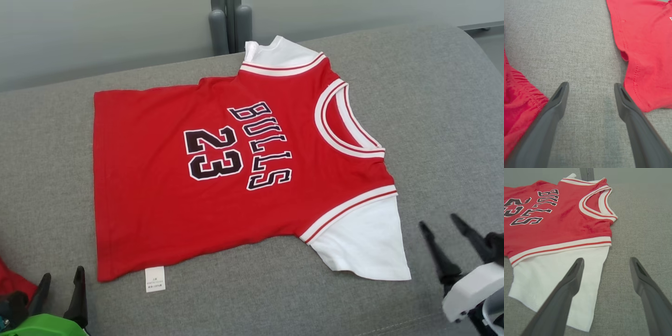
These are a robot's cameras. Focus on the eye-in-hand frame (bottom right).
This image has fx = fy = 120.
**Checking: how far is the spot at pixel (640, 185) from my camera right now? (Unit: mm) No need to be exact.**
approximately 325 mm

**Give the 3D distance separating the spot at pixel (530, 263) and the spot at pixel (640, 185). (Unit: mm) No need to be exact.**
approximately 357 mm

**Tell me the distance from the viewpoint to the spot at pixel (527, 271). (Unit: mm) No need to be exact.**
approximately 175 mm

